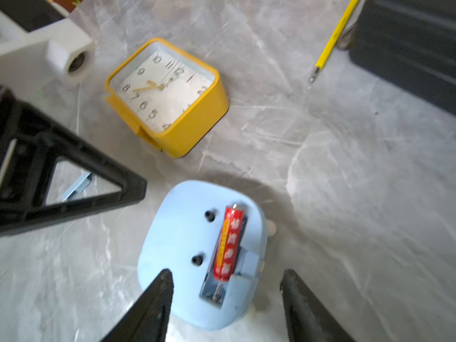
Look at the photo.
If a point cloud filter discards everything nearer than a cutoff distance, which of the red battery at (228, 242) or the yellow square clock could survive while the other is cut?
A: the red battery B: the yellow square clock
B
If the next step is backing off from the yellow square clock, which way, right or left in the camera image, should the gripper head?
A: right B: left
A
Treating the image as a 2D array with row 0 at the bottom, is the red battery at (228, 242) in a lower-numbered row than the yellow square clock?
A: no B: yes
B
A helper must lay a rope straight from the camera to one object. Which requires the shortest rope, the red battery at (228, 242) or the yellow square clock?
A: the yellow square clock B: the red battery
B
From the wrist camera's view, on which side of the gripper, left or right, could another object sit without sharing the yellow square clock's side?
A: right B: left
A
